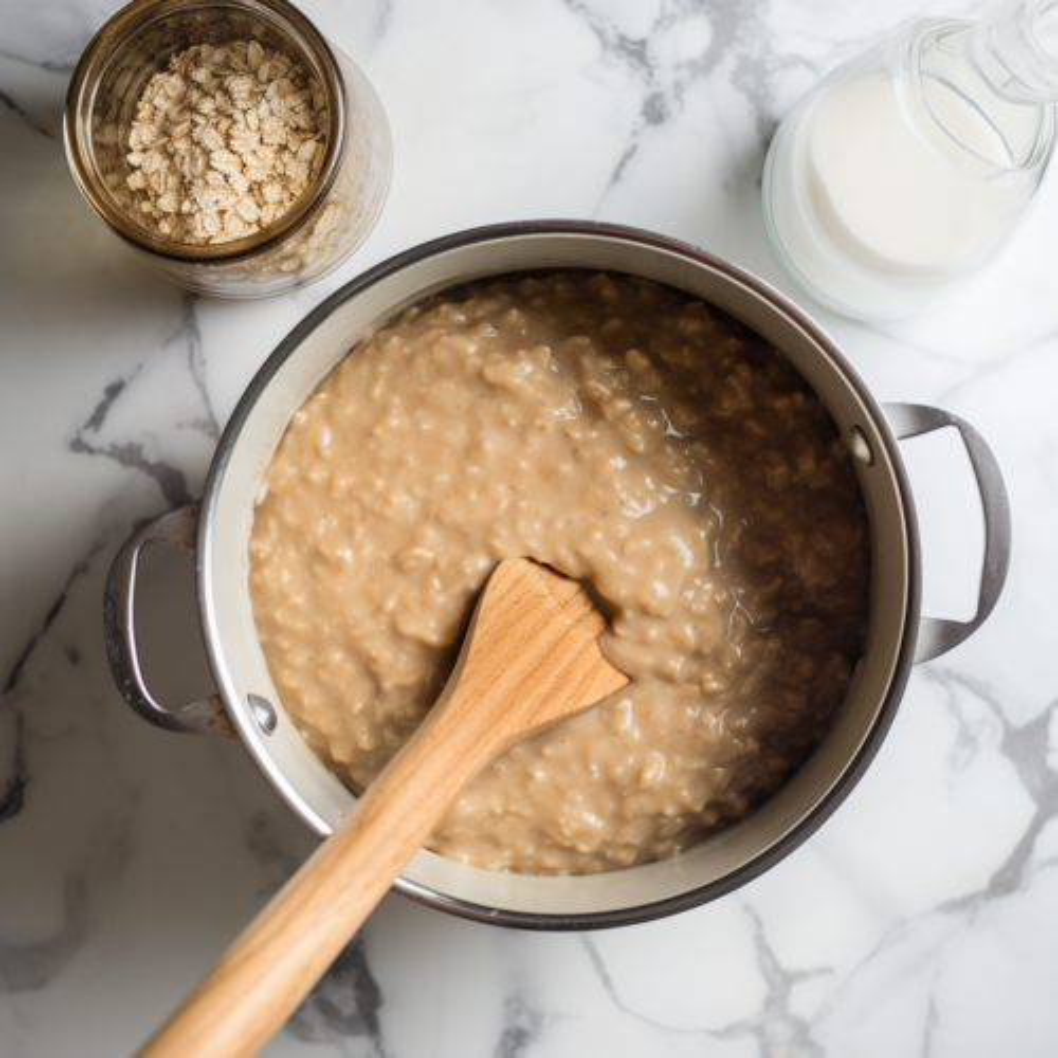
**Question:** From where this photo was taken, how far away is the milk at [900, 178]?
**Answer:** About 17.6 inches.

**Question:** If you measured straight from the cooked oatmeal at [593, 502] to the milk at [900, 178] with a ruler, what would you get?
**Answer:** About 5.5 inches, straight-line.

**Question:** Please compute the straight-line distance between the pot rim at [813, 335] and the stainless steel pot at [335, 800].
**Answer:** Roughly 7.9 inches.

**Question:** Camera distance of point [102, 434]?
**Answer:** Maybe 18.9 inches.

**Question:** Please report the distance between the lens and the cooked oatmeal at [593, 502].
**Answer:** Roughly 16.8 inches.

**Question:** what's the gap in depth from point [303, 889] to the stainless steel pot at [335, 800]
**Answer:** The gap is 3.1 inches.

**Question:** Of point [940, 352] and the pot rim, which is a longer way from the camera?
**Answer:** Point [940, 352] is deeper.

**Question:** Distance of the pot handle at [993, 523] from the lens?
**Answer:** Around 16.4 inches.

